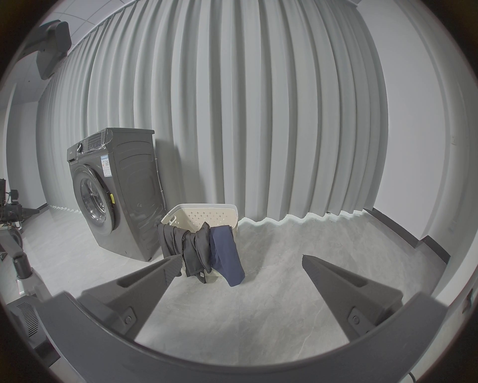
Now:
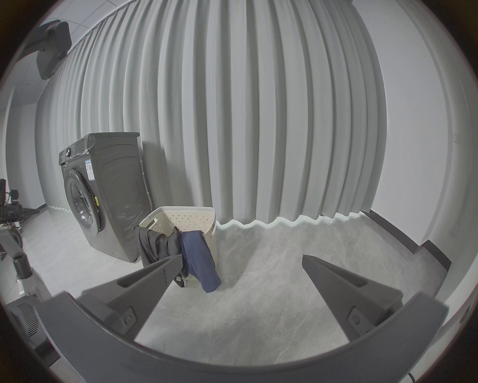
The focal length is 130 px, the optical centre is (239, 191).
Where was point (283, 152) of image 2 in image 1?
[294, 153]
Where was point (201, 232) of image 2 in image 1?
[229, 226]
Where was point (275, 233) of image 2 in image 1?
[286, 229]
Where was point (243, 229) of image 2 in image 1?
[255, 226]
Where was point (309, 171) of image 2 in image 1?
[318, 171]
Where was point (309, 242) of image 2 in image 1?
[319, 237]
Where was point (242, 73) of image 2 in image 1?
[257, 76]
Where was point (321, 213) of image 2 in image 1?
[327, 210]
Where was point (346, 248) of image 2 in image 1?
[353, 242]
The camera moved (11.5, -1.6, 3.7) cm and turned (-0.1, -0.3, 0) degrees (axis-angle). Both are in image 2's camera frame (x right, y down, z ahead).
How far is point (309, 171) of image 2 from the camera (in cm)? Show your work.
Same point in image 1: (318, 171)
Lens distortion: too large to triangulate
Depth by eye ~ 101.3 cm
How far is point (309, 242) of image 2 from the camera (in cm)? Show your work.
Same point in image 1: (319, 237)
Lens distortion: too large to triangulate
Depth by eye ~ 88.3 cm
